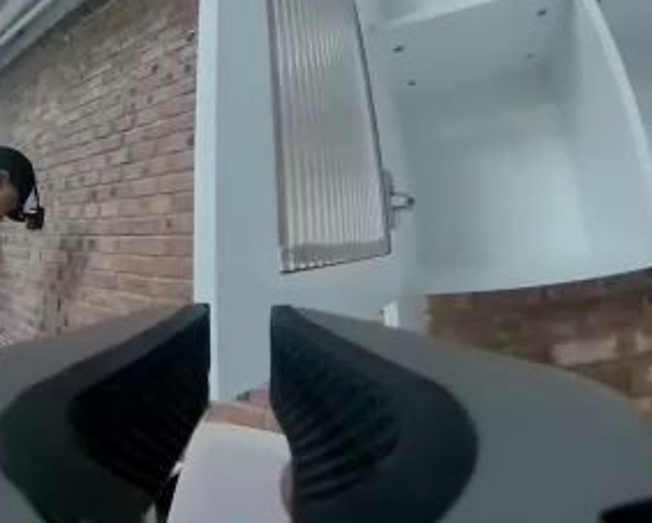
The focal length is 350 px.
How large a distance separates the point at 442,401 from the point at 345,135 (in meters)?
0.23

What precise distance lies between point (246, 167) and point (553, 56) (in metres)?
0.56

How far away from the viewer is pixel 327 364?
9.3cm

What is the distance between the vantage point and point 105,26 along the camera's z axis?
103.8 centimetres

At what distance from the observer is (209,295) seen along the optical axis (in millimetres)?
136

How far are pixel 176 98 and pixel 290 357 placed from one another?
3.356ft

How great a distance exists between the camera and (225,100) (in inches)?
5.29

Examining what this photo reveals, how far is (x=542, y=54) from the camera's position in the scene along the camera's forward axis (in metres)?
0.47

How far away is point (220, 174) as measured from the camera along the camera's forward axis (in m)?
0.13

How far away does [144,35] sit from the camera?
94.5cm

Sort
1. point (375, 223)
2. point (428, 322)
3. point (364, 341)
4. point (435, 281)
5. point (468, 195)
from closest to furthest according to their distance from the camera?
1. point (364, 341)
2. point (375, 223)
3. point (435, 281)
4. point (468, 195)
5. point (428, 322)

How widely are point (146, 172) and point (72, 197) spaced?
0.44 meters

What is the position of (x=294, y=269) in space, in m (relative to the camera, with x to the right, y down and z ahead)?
(-0.016, 0.004, 0.187)

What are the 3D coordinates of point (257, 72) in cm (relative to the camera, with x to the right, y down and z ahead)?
(-3.2, -9.4, 15.7)

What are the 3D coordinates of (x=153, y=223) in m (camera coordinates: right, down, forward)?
(-0.493, -0.090, 0.939)

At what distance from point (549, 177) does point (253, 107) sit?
1.819 feet

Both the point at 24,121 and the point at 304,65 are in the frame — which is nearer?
the point at 304,65

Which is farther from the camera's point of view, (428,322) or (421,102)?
(428,322)

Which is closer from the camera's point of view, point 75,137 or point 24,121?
point 75,137

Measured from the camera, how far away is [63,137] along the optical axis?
1128 mm

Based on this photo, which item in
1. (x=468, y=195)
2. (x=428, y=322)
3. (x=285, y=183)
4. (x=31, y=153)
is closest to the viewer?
(x=285, y=183)

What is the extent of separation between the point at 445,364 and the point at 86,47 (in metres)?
1.72

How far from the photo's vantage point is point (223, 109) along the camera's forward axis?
133 mm
